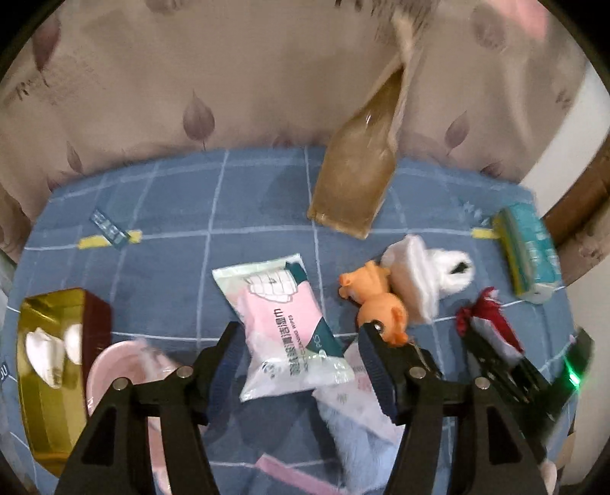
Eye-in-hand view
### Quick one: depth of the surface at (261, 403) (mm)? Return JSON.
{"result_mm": 180}

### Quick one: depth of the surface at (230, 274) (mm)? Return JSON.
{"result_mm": 220}

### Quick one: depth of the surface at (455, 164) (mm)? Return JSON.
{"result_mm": 380}

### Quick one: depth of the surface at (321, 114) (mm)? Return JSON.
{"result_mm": 300}

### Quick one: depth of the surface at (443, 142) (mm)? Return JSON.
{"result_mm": 337}

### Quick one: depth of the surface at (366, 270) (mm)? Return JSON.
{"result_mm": 203}

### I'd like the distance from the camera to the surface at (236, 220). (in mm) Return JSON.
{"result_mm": 273}

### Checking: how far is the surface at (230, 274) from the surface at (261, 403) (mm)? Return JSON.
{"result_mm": 125}

